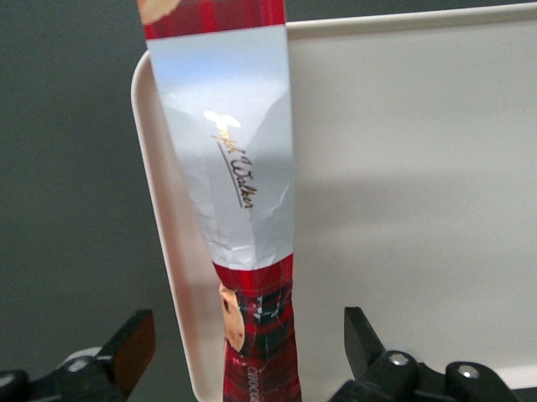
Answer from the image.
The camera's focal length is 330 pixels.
- the red cookie box at (x=228, y=176) up/down offset (gripper frame): 7.1 centimeters up
